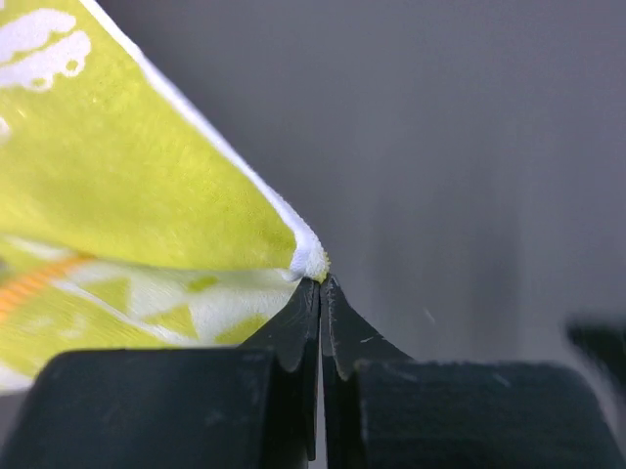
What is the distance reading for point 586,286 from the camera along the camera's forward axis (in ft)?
1.128

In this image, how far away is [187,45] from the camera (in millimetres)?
329

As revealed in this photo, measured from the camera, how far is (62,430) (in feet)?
0.099

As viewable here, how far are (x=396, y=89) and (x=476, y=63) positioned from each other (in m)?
0.093

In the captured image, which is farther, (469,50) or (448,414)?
(469,50)

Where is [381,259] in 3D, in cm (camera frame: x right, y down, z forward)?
(5.3, 2.0, 31.9)

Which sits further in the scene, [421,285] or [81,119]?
[421,285]

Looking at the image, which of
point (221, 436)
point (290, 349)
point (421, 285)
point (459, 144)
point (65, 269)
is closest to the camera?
point (221, 436)

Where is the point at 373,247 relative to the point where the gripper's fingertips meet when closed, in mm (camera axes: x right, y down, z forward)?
(45, -9, 170)

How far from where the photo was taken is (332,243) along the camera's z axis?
0.315 meters

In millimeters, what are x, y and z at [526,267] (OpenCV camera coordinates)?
(186, 29, 338)

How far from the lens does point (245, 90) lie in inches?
12.96

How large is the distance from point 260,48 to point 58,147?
190 millimetres

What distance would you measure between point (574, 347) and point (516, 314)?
6.0 centimetres

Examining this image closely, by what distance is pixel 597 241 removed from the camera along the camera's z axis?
35.5 centimetres

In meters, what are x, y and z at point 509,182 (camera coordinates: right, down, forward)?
(0.177, -0.049, 0.352)

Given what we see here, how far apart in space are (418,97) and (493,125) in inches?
3.08

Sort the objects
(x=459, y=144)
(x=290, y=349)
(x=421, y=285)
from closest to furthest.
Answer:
(x=290, y=349) → (x=421, y=285) → (x=459, y=144)

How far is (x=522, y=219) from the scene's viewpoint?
34.7 centimetres

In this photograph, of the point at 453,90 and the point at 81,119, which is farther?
the point at 453,90

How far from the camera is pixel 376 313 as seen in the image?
12.18 inches

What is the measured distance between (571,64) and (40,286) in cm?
50.3

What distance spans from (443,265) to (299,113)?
18.1 cm

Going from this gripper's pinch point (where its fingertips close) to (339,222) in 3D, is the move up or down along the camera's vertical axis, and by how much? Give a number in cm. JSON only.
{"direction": "up", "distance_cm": 3.0}

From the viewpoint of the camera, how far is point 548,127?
0.372 m

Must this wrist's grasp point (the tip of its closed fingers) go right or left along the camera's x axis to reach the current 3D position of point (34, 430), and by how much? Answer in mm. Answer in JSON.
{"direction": "left", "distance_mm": 24}

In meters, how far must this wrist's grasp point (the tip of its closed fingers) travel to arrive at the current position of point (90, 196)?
0.160
